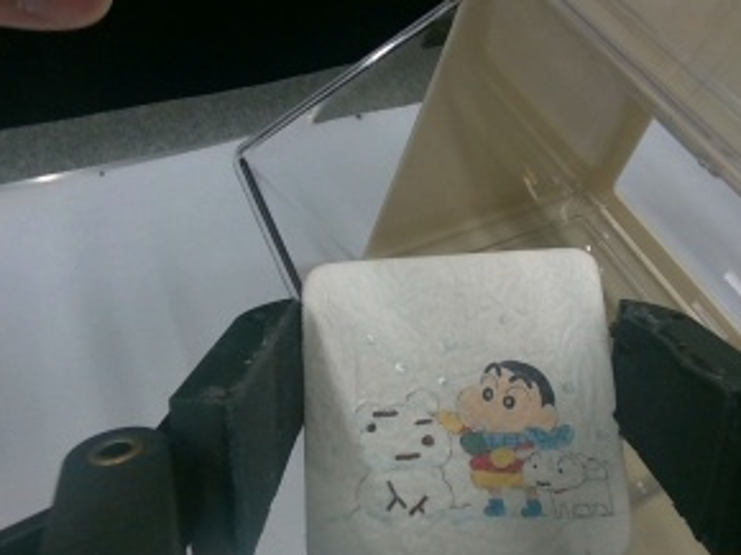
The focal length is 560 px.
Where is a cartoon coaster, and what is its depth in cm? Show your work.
Pixel: (466, 479)
Edge pixels: (306, 421), (613, 406)
Apparent size = sqrt((613 - 306)^2 + (421 - 406)^2) = 307 px
Real size: about 4.7 cm
Distance = focal length * real size / apparent size = 560 * 4.7 / 307 = 8.6 cm
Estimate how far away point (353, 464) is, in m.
0.083
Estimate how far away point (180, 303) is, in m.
0.218
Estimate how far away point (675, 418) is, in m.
0.074
